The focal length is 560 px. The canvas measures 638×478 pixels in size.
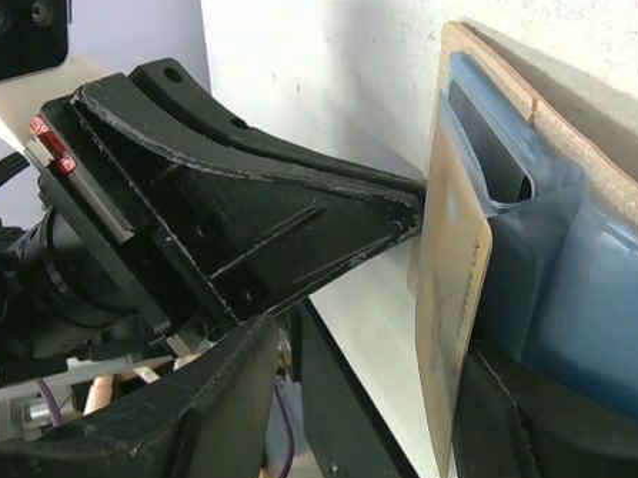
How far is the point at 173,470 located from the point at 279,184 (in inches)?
5.20

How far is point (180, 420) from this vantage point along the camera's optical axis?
80 millimetres

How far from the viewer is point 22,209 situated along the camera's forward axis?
27.56 inches

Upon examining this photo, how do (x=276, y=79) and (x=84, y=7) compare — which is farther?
(x=84, y=7)

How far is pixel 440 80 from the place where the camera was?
173 mm

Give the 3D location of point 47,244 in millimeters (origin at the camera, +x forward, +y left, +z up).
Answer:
(236, 109, -3)

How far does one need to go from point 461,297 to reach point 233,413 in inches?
2.05

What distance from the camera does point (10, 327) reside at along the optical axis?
0.848ft

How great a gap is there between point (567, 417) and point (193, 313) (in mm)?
157

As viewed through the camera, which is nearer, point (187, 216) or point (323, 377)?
point (187, 216)

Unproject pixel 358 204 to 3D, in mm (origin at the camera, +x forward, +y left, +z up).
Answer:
(189, -14, 11)

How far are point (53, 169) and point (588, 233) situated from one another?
173mm

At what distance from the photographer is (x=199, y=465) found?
81 millimetres

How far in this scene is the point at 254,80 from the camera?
1.422 ft

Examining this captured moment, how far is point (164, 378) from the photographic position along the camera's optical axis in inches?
3.91

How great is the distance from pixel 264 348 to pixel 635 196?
84 mm

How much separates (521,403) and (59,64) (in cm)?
21.4

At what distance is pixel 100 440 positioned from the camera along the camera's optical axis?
2.69 inches

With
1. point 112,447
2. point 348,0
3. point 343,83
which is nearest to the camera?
point 112,447

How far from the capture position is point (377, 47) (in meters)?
0.219

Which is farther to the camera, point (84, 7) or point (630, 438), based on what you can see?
point (84, 7)

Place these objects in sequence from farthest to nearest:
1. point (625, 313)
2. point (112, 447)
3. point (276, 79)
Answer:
1. point (276, 79)
2. point (625, 313)
3. point (112, 447)

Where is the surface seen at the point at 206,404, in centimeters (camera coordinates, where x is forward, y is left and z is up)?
(8.7, 1.7, -2.6)
